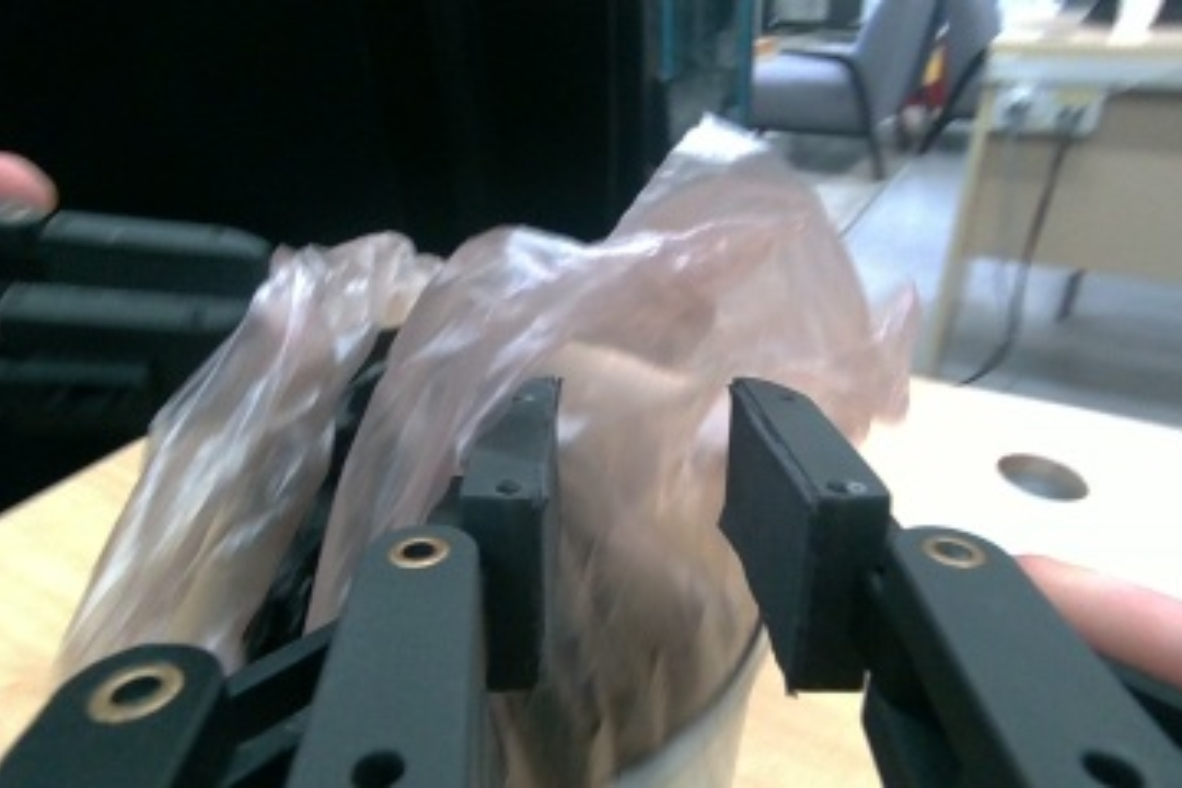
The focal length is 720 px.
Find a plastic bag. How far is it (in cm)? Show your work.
Location: (238, 461)
Edge pixels: (156, 418), (312, 495)
Apparent size = √((312 − 156)² + (495 − 418)²) = 174 px
Actual size ≈ 2.9 cm
Depth = focal length × actual size ÷ apparent size = 720 × 2.9 ÷ 174 = 12.0 cm
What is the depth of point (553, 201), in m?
1.496
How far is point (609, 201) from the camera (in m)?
1.453
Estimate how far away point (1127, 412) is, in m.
1.537
